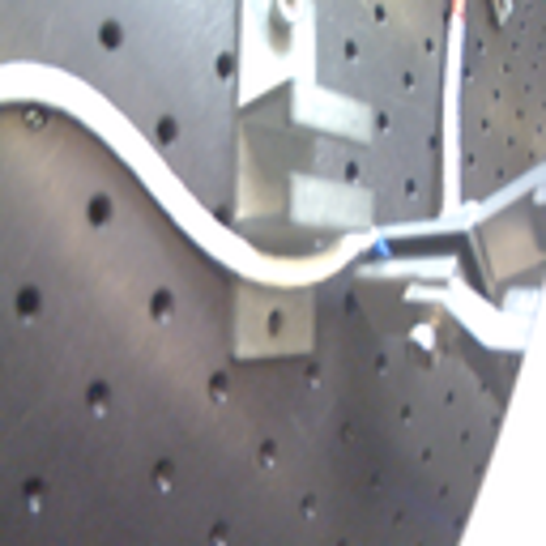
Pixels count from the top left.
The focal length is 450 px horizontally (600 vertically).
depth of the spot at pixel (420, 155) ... 17.9 centimetres
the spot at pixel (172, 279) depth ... 11.5 centimetres
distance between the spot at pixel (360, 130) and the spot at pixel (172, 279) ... 5.8 centimetres
